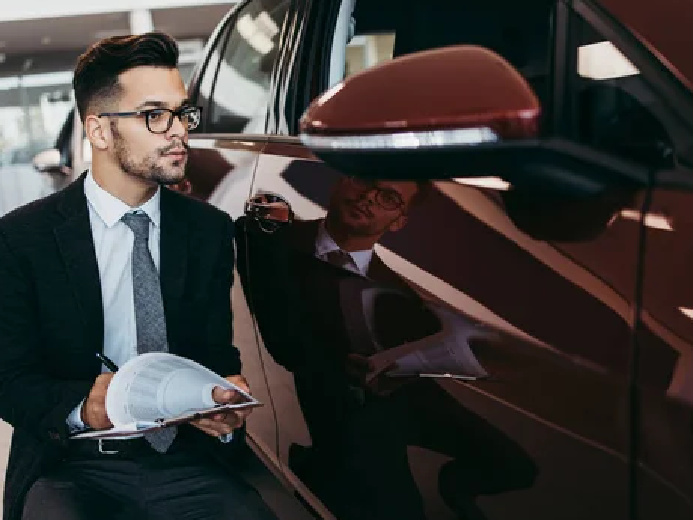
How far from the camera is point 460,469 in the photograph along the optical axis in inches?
40.6

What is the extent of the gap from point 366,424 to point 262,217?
0.51 meters

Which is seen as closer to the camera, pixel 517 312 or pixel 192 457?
pixel 517 312

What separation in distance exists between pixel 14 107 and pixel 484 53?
1657cm

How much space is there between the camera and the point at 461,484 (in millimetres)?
1034

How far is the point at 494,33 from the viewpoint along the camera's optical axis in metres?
1.58

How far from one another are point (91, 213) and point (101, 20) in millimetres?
9799

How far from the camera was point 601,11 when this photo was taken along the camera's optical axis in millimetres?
902

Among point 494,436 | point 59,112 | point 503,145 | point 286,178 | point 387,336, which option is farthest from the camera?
point 59,112

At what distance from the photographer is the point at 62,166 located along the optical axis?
5.49 m

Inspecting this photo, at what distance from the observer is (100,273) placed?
1595mm

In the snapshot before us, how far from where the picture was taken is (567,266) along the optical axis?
854 mm

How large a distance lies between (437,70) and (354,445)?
27.0 inches

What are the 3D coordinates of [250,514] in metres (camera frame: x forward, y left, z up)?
(1.55, 0.18, -0.47)

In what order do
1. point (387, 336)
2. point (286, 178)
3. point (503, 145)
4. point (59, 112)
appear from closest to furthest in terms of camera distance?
point (503, 145) < point (387, 336) < point (286, 178) < point (59, 112)

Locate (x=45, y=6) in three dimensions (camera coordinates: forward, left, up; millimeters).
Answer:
(9521, 3452, 2909)

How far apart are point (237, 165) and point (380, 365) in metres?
0.80

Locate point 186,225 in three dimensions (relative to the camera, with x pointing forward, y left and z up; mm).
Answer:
(1664, 320, 69)

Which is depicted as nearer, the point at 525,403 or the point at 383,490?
the point at 525,403

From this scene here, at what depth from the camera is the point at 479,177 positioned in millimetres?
888

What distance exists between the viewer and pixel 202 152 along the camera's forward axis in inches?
84.8

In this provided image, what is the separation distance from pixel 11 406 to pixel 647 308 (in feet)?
3.91

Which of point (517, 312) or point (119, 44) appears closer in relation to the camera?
point (517, 312)
